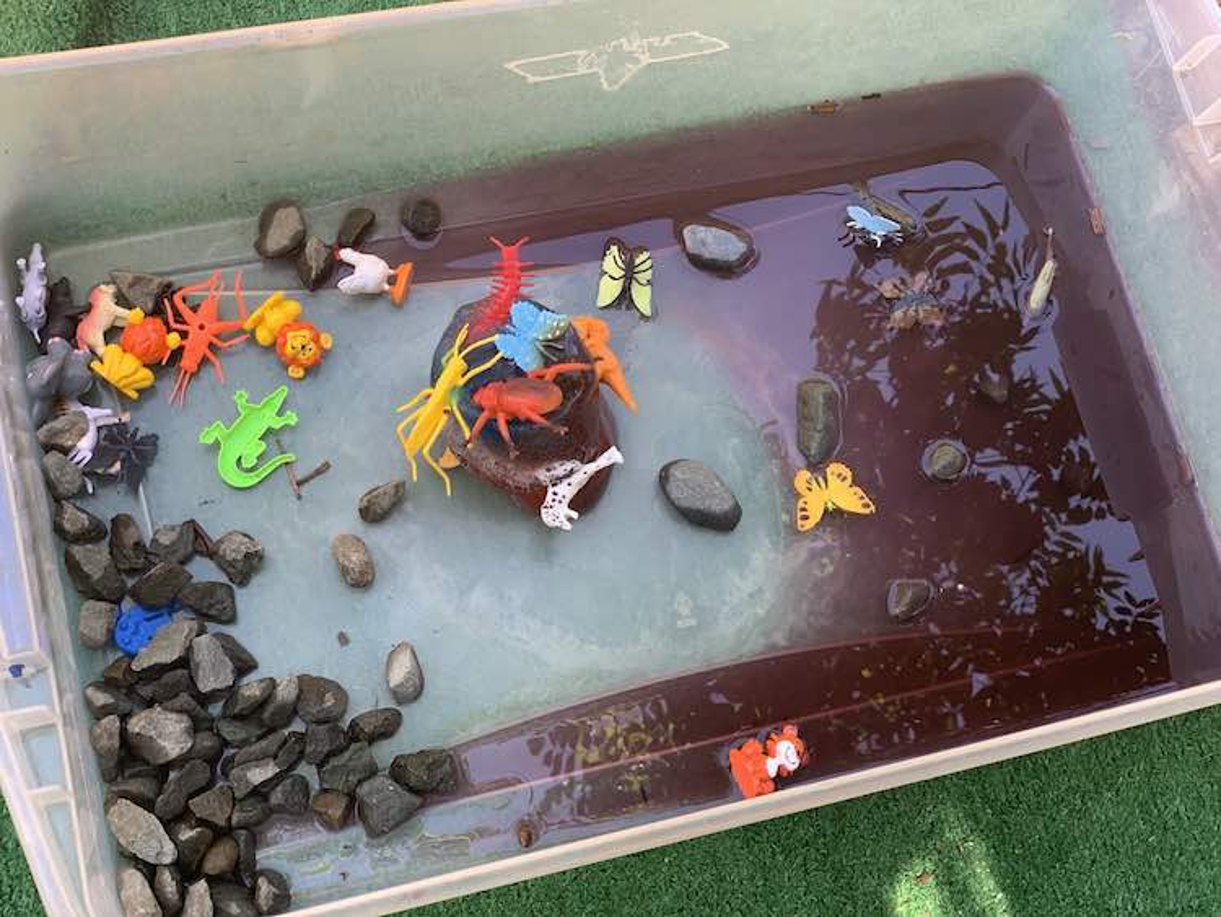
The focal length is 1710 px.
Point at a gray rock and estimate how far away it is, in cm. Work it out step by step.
Position in the image: (818, 419)
Edges: (818, 380), (819, 463)
Apparent size = √((819 − 818)² + (463 − 380)²) = 83 px
Actual size ≈ 4.6 cm
Distance = focal length × actual size ÷ apparent size = 1710 × 4.6 ÷ 83 = 94.8 cm
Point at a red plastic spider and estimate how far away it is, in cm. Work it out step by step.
Position in the image: (202, 329)
Edges: (178, 404), (220, 272)
Apparent size = √((220 − 178)² + (404 − 272)²) = 139 px
Actual size ≈ 7.6 cm
Distance = focal length × actual size ÷ apparent size = 1710 × 7.6 ÷ 139 = 93.5 cm
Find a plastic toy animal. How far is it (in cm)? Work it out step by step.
Position in the image: (440, 404)
Edges: (412, 479), (469, 326)
Apparent size = √((469 − 412)² + (479 − 326)²) = 163 px
Actual size ≈ 8.5 cm
Distance = focal length × actual size ÷ apparent size = 1710 × 8.5 ÷ 163 = 89.2 cm
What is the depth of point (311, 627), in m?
0.915
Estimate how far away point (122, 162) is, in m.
0.935
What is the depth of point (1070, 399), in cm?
97.4
